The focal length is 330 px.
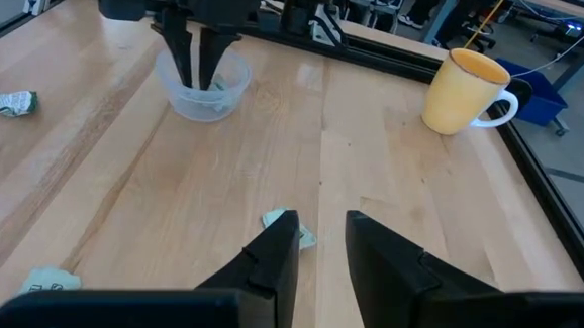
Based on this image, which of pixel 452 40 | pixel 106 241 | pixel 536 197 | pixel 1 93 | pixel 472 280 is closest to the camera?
pixel 472 280

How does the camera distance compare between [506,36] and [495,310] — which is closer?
[495,310]

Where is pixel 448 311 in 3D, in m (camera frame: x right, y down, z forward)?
(0.024, 0.023, 0.050)

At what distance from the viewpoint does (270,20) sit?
565 millimetres

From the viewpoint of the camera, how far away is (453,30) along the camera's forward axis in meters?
2.615

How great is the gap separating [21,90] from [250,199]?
28.0 cm

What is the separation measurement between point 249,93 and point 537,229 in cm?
39.7

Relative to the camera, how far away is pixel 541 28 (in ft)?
12.068

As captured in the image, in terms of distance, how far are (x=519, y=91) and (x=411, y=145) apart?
29.3 centimetres

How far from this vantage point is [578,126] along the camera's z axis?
2571 mm

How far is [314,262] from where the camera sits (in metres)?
0.293

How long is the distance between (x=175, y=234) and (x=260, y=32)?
396 millimetres

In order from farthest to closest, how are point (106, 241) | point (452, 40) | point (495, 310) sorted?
point (452, 40) → point (106, 241) → point (495, 310)

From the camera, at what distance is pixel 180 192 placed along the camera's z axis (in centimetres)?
30.9

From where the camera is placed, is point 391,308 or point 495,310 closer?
point 495,310

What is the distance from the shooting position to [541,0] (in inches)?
72.51

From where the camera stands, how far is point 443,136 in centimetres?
48.1

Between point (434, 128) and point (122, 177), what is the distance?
0.413 m

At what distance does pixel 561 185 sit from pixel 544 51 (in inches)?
83.42

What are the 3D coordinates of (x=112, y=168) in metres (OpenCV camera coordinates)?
(-0.172, 0.004, 0.310)

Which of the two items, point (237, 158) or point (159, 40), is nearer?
point (237, 158)

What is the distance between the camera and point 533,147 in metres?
2.201

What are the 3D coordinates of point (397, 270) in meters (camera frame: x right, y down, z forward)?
(0.021, 0.022, 0.066)
